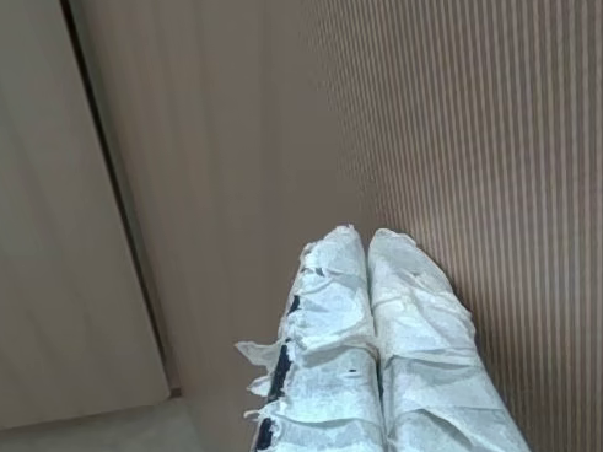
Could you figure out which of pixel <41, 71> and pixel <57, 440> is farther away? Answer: pixel <57, 440>
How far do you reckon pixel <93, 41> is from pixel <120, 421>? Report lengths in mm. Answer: 574 mm
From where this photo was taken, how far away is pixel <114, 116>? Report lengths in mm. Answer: 546 mm
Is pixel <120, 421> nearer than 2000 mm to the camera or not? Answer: yes
